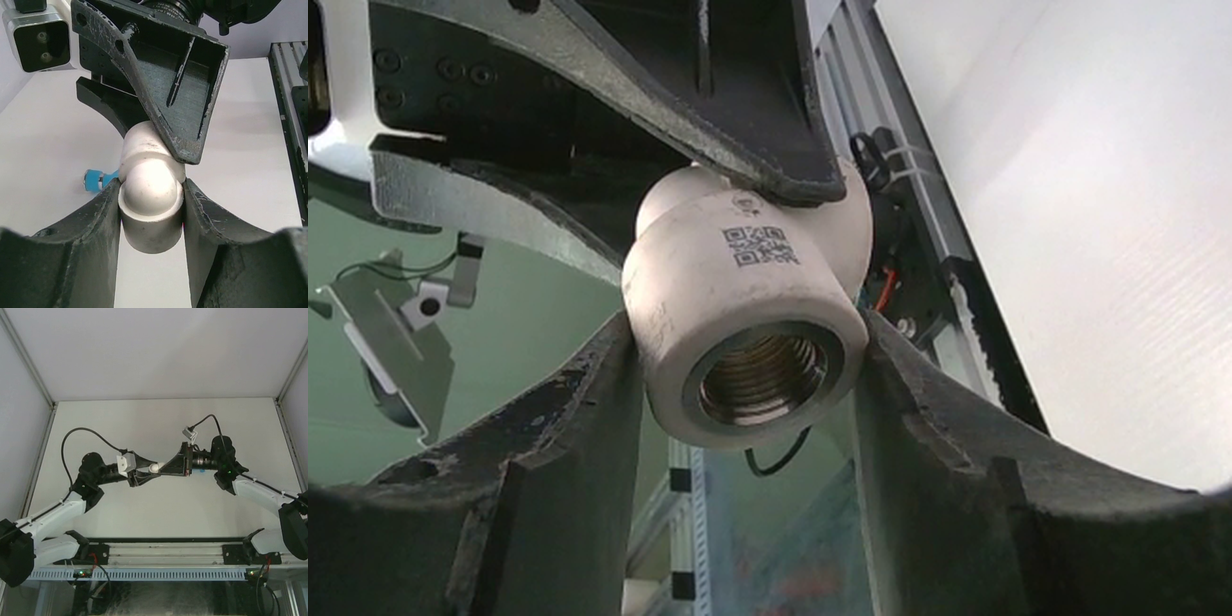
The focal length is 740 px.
**What distance separates the white fitting at x=749, y=284 from the camera? (in inches)**
4.4

